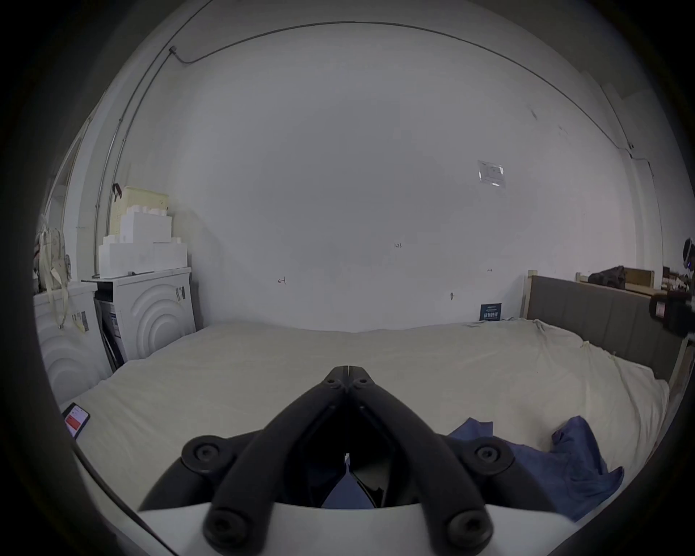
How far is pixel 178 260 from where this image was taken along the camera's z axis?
978mm

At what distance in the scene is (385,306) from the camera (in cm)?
112.8

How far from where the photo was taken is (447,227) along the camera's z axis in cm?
107.4

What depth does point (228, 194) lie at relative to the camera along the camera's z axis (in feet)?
3.535

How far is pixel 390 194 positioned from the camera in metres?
1.061

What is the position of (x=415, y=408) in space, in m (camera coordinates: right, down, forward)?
(0.176, 0.344, 0.455)

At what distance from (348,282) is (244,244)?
65.3 centimetres

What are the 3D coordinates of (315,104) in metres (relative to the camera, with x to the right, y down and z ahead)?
(-0.209, -1.115, 0.989)

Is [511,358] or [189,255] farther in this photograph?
[189,255]

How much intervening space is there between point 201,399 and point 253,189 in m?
1.102

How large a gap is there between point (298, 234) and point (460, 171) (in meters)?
1.055

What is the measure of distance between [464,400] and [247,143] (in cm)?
166.0

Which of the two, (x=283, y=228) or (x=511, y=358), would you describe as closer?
(x=511, y=358)

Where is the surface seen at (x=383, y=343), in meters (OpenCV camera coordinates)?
(0.162, 0.298, 0.904)

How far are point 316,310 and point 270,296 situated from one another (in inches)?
11.03

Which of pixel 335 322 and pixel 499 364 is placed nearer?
pixel 499 364

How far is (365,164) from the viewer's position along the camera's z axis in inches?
41.01

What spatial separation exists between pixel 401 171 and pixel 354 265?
607mm

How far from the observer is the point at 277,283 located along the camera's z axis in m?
1.132

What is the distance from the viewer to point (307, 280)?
1.125 meters

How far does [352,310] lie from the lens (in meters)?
1.135
